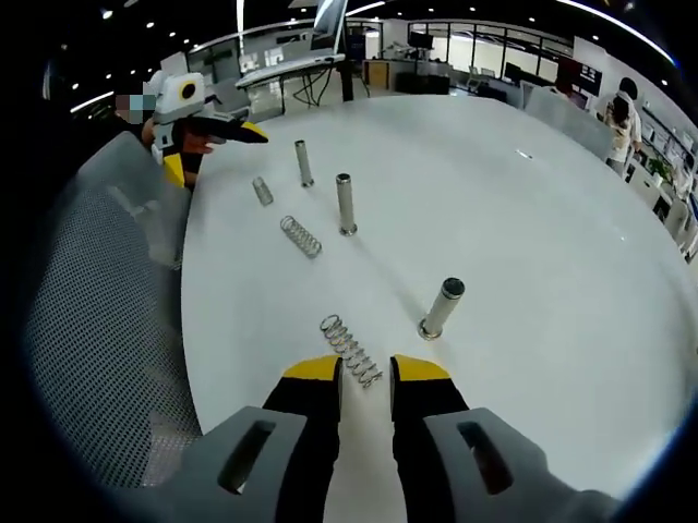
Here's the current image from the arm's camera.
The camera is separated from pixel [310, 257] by 19.7 cm.
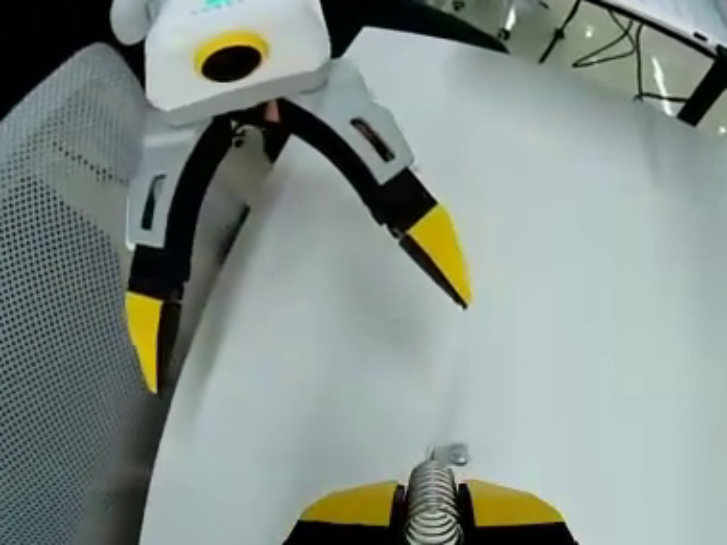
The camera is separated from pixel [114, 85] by 19.3 cm.
